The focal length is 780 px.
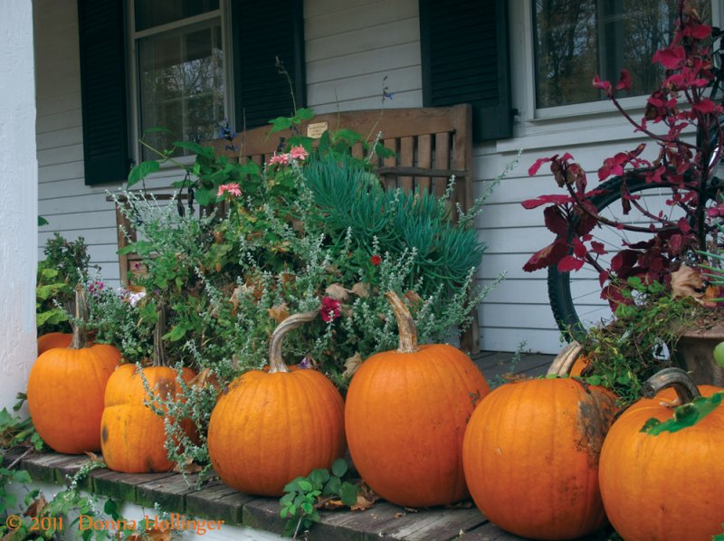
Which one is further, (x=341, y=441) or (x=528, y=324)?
(x=528, y=324)

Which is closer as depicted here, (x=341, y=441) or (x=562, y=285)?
(x=341, y=441)

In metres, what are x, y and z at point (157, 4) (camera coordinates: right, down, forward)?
(-1.49, -1.93, 5.67)

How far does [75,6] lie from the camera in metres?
6.07

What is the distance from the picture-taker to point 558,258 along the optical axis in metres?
1.84

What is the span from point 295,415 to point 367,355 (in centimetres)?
38

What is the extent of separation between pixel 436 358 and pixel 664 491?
0.57 metres

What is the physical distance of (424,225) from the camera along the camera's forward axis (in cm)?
226

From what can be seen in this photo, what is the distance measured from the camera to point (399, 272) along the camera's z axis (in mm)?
2123

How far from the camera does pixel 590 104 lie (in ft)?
11.7

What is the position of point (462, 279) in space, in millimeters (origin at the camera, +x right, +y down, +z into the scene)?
(309, 26, 2400)

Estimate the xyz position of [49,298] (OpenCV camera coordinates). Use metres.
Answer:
(-1.24, 0.11, 3.10)

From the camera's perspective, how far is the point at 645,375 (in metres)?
1.68

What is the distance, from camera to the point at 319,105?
15.4ft

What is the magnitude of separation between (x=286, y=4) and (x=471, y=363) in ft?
11.5

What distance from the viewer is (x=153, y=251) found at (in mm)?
2520

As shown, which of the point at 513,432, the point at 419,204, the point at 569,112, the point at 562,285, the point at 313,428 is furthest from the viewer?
the point at 569,112

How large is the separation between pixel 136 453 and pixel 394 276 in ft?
2.75

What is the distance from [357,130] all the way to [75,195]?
2.99m

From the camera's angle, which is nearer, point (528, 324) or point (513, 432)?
point (513, 432)

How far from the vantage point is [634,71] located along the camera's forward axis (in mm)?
3484

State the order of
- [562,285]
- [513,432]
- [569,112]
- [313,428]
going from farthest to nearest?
[569,112] → [562,285] → [313,428] → [513,432]

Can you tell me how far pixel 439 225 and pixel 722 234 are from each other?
759 millimetres
